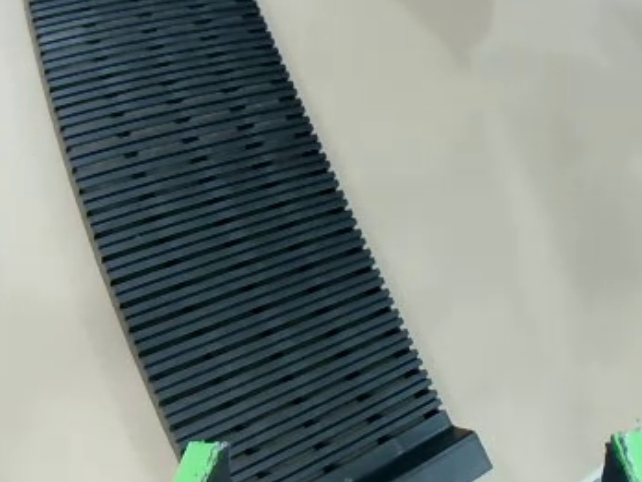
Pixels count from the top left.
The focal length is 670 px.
Find the distance between the surface at (91, 335) and the camera.
a) 39 cm
b) 8 cm
c) 14 cm
d) 23 cm
-> a
Find the distance between the rack located at (218, 237) and the camera.
a) 130 cm
b) 74 cm
c) 43 cm
d) 226 cm
-> c
Find the distance between the surface at (377, 189) and the camera.
a) 203 cm
b) 26 cm
c) 102 cm
d) 51 cm
-> d
Find the distance between the surface at (635, 311) and the camera.
a) 37 cm
b) 58 cm
-> b
Find the distance between the surface at (421, 17) and the camera.
a) 108 cm
b) 60 cm
-> b
